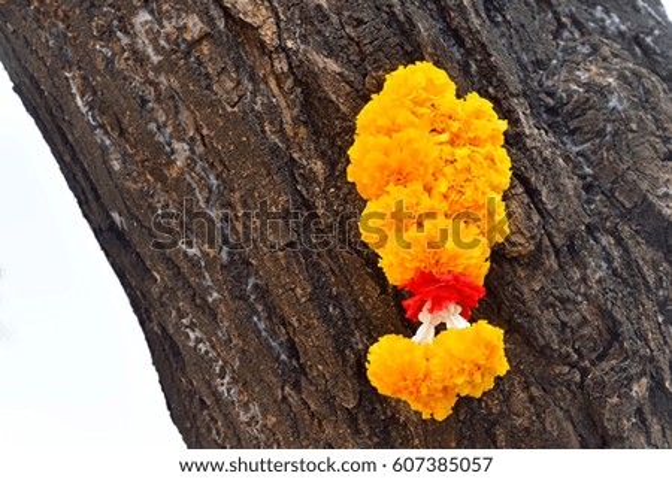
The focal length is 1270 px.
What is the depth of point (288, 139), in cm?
90.4
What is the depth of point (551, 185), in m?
0.928
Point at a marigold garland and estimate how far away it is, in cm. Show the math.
Position in the image: (432, 232)
Edges: (423, 61), (441, 420)
Size in the image = sqrt((441 - 423)^2 + (420 - 61)^2) = 359 px
Real size ≈ 25.0 cm
Depth = focal length * real size / size in the image = 1270 * 25.0 / 359 = 88.4 cm
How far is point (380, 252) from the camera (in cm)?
89.2
